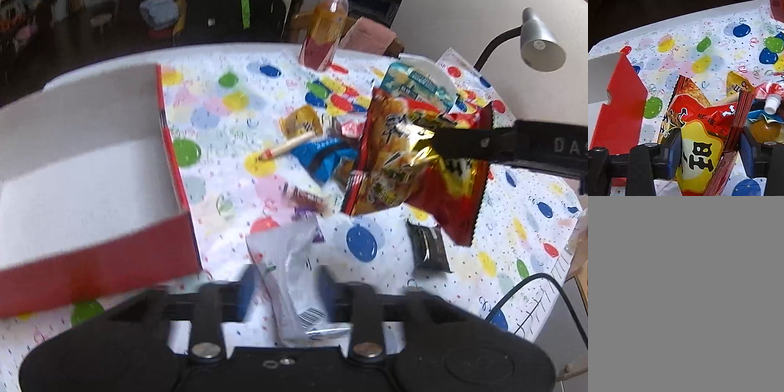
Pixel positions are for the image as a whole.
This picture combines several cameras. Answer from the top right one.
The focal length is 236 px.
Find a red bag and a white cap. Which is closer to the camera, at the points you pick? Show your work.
Red bag: at (703, 138), depth ≈ 13.0 cm
White cap: at (773, 103), depth ≈ 29.3 cm
Depths: 13.0 < 29.3
Answer: red bag
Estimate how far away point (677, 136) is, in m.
0.121
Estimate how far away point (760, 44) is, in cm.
48.1
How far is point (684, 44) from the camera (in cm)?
55.7
